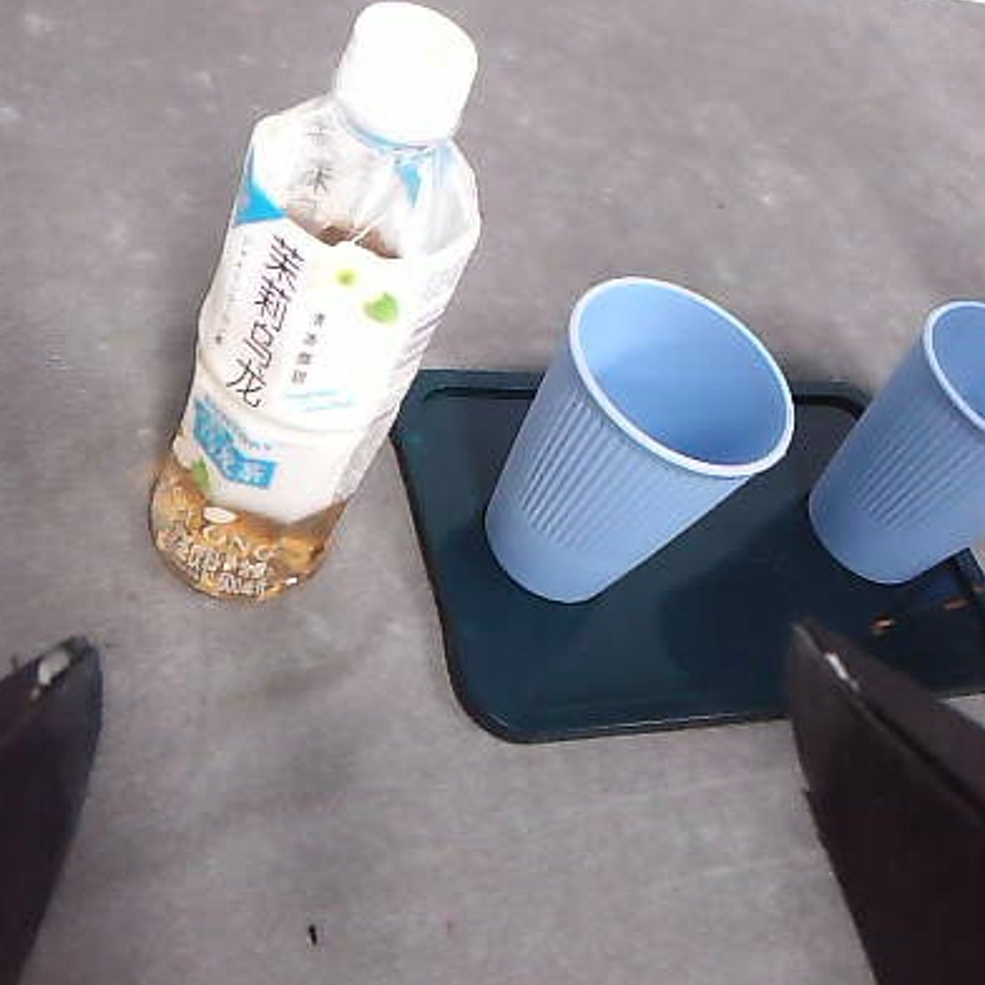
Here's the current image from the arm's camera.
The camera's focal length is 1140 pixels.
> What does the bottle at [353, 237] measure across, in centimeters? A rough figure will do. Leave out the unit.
6
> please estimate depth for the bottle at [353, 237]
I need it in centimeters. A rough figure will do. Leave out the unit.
27
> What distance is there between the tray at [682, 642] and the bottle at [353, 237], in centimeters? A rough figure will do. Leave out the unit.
24
